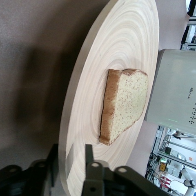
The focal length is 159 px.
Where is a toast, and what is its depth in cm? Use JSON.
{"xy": [123, 104], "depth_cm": 24.2}
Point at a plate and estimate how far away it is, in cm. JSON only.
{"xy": [122, 45], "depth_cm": 22.6}
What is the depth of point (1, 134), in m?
0.123
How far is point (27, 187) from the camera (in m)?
0.087
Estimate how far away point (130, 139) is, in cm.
34.5
